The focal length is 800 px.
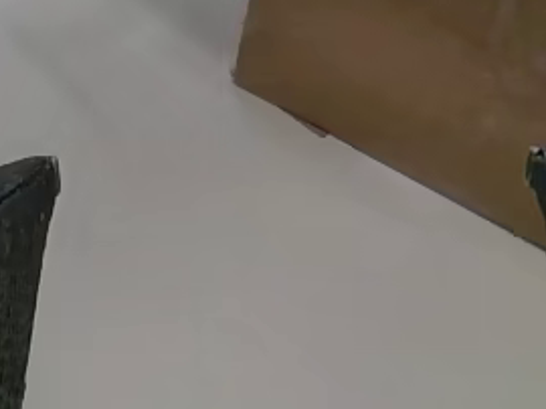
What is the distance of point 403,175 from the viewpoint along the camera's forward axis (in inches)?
13.24

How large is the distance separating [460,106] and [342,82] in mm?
52

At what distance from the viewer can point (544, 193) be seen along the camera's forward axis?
10.2 centimetres

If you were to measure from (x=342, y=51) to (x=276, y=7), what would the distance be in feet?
0.12

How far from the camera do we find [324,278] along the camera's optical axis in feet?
0.98

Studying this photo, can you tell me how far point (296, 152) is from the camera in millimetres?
344

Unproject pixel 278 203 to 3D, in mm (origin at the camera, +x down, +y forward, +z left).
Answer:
(-1, 325, -2)

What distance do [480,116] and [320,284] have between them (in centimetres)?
8.5

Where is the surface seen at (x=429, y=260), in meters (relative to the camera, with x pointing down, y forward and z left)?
(0.020, 0.307, -0.058)

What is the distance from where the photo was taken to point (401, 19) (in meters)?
0.30

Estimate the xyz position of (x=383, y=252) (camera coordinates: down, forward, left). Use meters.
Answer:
(0.017, 0.309, -0.041)

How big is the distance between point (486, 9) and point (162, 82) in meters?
0.16

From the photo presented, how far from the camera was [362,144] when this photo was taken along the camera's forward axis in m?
0.34

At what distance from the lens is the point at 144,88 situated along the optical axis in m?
0.37

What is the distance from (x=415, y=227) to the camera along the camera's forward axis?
1.043ft

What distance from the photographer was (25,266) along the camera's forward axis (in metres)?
0.09
